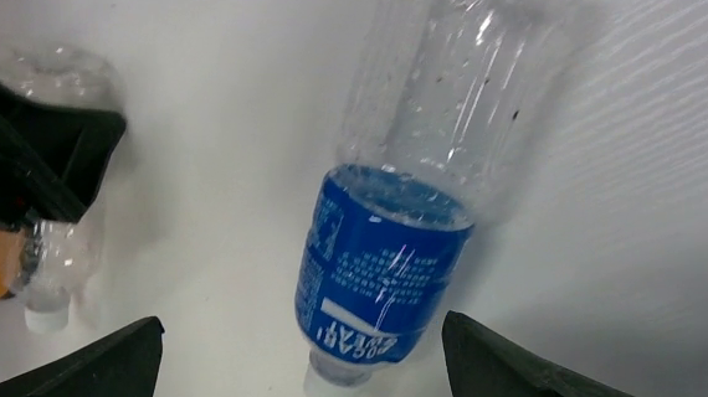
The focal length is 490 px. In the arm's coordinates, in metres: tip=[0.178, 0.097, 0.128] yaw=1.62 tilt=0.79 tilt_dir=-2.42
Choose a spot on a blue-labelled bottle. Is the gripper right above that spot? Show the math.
Blue-labelled bottle: at (385, 262)
Spot straight below the gripper: (368, 288)
Error right in the image ≈ 0.006 m
Error up in the image ≈ 0.011 m
Image right, in the arm's axes = (cos(yaw), sin(yaw)) = (cos(1.62), sin(1.62)) = (-0.049, 0.999)
Image up, in the arm's axes = (-sin(yaw), cos(yaw)) = (-0.999, -0.049)
Move = error right × image right + error up × image up = 0.006 × (-0.049, 0.999) + 0.011 × (-0.999, -0.049) = (-0.011, 0.005) m
Target = tip + move = (0.178, 0.097) + (-0.011, 0.005) = (0.167, 0.102) m
Distance to move = √((-0.011)² + 0.005²) = 0.012 m
Lined up (within 0.02 m)? 0.012 < 0.02, so yes
